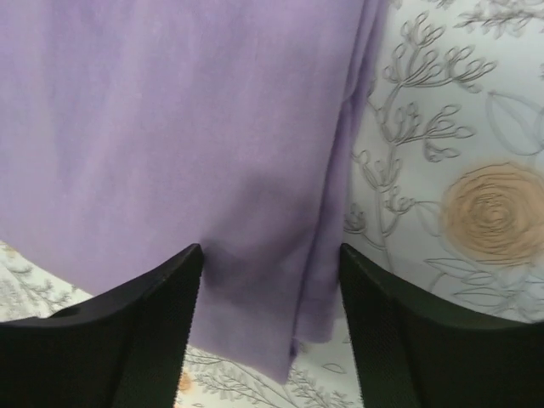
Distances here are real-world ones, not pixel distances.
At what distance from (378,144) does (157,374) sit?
0.114 metres

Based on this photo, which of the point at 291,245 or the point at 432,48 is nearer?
the point at 432,48

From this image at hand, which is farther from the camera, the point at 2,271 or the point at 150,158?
the point at 2,271

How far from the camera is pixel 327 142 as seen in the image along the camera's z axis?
0.136 meters

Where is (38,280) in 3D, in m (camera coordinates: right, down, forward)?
(-0.189, 0.059, 0.268)

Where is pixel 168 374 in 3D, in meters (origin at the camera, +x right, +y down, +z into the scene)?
(-0.032, 0.052, 0.103)

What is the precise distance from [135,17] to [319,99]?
103 millimetres

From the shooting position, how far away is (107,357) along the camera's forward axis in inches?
2.60

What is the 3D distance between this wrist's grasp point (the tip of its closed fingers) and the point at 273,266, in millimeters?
11

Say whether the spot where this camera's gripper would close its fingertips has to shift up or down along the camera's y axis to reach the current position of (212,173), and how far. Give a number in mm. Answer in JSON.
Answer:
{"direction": "up", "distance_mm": 35}

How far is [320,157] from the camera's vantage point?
0.138 m

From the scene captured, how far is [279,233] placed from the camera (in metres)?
0.150

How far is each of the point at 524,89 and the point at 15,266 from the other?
1.170 ft

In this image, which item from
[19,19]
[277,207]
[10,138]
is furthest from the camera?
[10,138]

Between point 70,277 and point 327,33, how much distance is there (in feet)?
0.745

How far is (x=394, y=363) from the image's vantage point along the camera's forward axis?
8.1 cm

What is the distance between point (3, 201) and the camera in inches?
9.45

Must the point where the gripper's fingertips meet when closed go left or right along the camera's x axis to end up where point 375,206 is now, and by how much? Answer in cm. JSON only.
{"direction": "right", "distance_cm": 4.5}

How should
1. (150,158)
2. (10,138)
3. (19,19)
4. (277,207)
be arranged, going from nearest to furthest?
(277,207) < (150,158) < (19,19) < (10,138)

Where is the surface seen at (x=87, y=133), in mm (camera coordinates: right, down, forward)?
(-106, -42, 190)

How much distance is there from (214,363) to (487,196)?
172 millimetres

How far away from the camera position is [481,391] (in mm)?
53

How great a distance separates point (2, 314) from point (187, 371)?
21.9 centimetres

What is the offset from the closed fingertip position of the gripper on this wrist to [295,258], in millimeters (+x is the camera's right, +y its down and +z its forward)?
(12, 4, 2)

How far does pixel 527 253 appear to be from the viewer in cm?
12.2

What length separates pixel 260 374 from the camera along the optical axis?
19.0 cm
